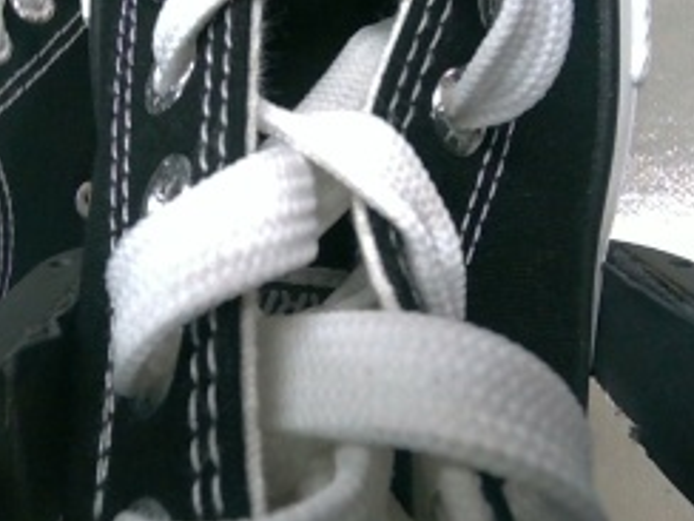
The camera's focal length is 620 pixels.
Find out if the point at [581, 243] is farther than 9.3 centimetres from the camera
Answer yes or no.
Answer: no
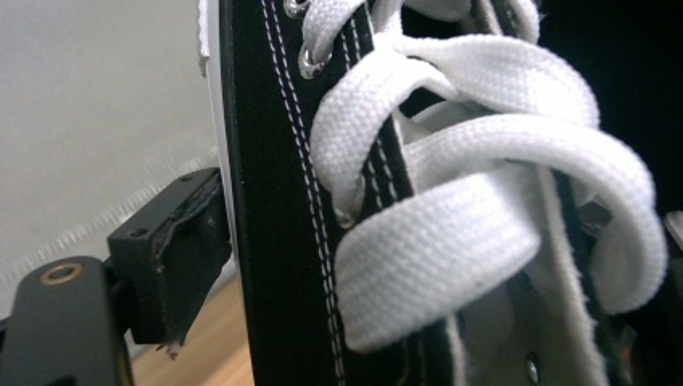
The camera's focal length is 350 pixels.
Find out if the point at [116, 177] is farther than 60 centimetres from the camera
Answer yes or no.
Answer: no
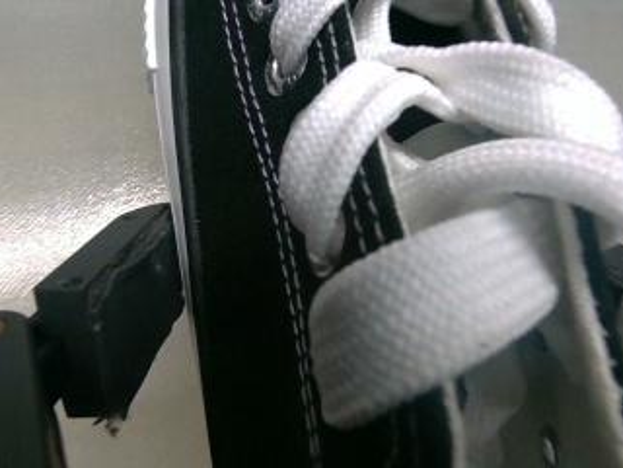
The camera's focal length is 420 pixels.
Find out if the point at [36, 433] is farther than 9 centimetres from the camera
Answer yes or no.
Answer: no
